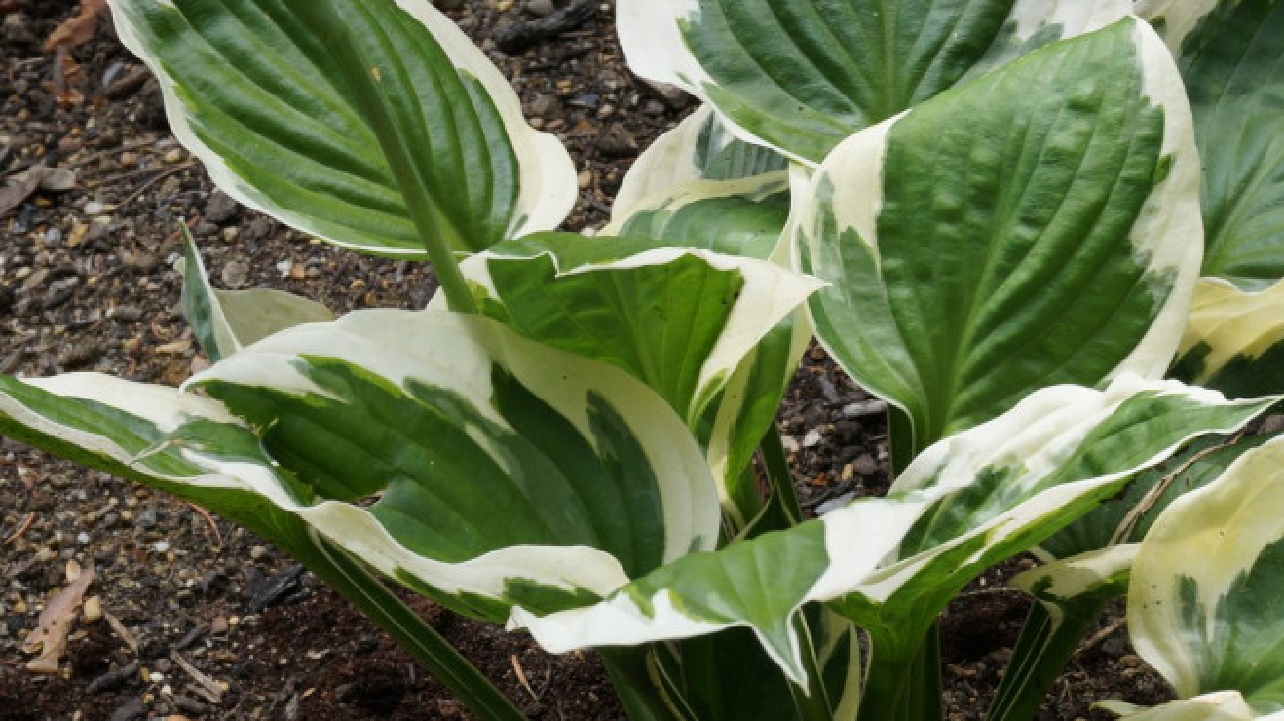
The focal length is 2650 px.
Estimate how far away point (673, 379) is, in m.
0.693
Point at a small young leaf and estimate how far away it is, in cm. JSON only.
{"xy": [308, 94], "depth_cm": 75.3}
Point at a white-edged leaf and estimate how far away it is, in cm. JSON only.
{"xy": [468, 458], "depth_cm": 67.2}
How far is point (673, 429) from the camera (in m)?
0.674
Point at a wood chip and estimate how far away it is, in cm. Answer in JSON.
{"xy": [57, 620], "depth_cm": 94.5}
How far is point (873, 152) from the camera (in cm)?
70.3
